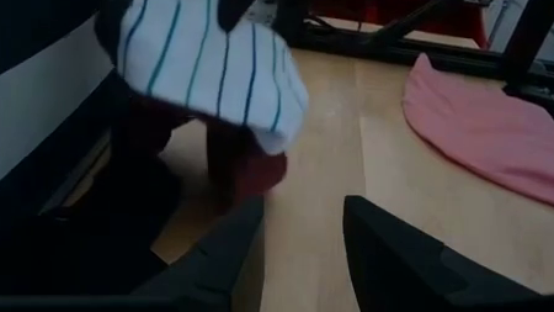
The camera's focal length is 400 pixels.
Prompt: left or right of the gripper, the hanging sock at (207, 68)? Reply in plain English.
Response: Pretty sure it's left.

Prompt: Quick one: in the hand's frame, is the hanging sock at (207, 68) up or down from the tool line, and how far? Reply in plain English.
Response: Nudge it 19 mm up.

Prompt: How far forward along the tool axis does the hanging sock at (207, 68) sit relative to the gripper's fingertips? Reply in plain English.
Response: Around 133 mm to go.

